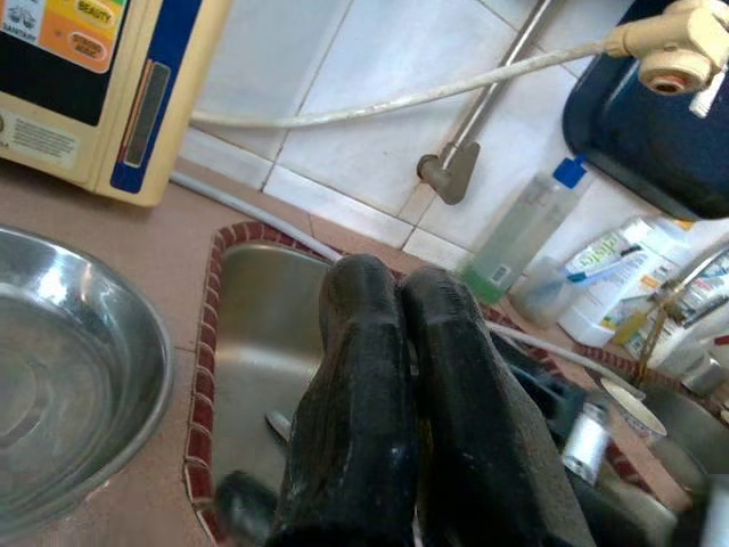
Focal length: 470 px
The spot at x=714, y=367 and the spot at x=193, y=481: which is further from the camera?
spot at x=714, y=367
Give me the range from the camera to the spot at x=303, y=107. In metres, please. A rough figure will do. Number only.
0.46
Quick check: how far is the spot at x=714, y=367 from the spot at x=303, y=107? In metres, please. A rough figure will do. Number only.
0.82
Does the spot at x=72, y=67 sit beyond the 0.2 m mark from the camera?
yes
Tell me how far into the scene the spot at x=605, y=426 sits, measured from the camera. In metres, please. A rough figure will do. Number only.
0.14
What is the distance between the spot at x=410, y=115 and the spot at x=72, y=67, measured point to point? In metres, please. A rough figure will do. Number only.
0.33
